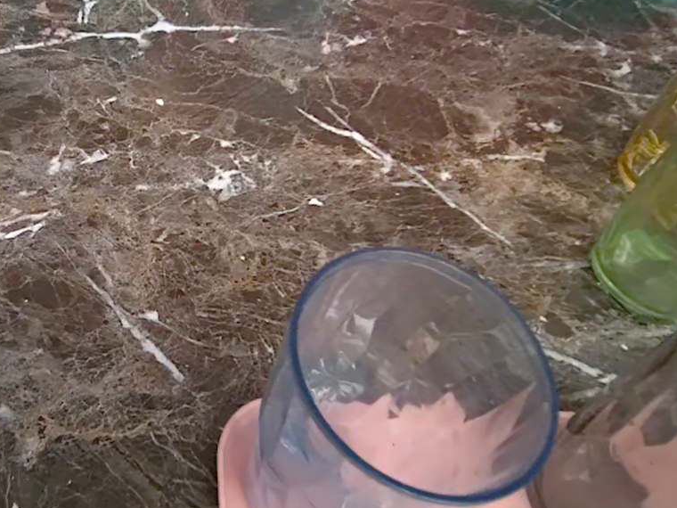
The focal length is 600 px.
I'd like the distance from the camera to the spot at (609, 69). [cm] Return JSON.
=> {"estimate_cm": 60.3}
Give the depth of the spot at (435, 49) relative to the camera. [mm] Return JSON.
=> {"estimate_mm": 560}
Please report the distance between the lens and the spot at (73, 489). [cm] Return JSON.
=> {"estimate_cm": 27.8}
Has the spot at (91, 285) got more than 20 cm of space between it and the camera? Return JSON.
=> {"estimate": true}
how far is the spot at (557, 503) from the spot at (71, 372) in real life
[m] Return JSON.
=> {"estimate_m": 0.250}
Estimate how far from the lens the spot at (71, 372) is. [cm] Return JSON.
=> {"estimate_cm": 30.8}
